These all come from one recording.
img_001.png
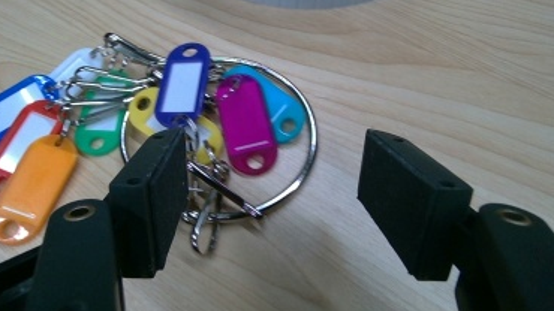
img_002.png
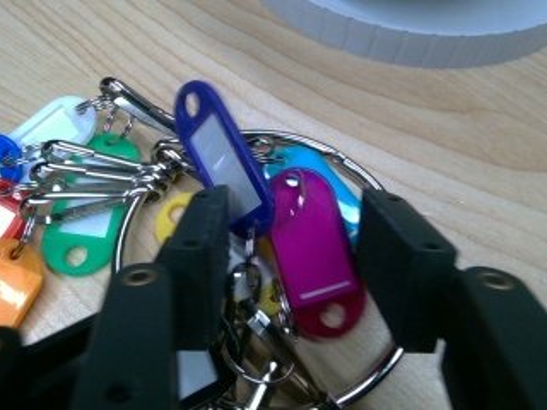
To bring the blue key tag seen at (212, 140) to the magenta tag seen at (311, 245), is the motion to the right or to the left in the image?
right
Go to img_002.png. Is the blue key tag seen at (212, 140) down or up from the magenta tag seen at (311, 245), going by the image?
up
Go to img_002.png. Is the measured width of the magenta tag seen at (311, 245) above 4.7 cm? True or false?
False.
